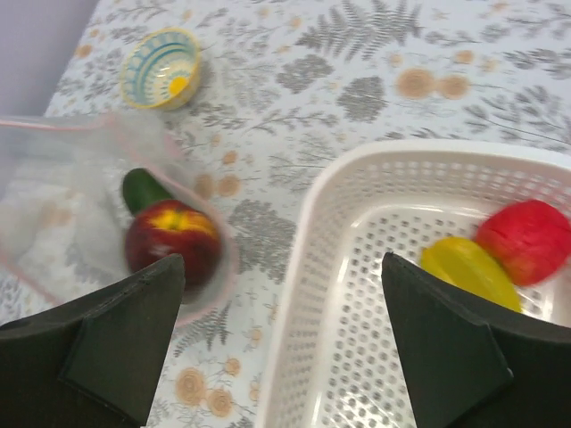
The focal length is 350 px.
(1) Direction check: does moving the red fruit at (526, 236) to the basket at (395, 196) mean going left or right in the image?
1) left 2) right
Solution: 1
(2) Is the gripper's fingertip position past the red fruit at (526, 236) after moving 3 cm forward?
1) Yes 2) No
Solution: 2
